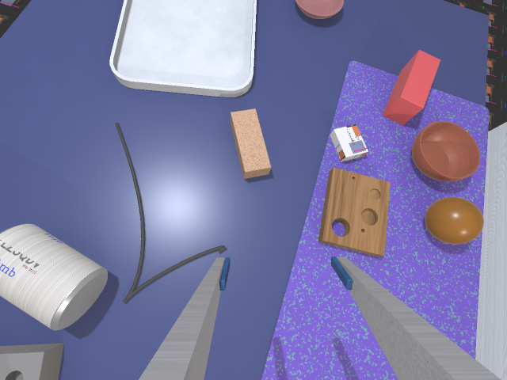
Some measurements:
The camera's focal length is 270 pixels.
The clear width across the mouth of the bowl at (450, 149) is 9.1 cm.
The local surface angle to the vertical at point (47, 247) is 37 degrees.
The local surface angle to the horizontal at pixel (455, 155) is 53 degrees.
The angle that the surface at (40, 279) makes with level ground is 8 degrees.
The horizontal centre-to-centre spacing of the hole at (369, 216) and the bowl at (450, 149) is 16.1 cm.
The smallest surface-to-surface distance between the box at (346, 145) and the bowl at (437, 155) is 6.8 cm.
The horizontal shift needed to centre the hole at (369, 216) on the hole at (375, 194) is 3.7 cm.
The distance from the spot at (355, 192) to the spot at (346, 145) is 7.6 cm.
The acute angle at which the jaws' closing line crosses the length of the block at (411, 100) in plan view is 62 degrees.
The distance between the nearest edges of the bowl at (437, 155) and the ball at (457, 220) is 2.6 cm.
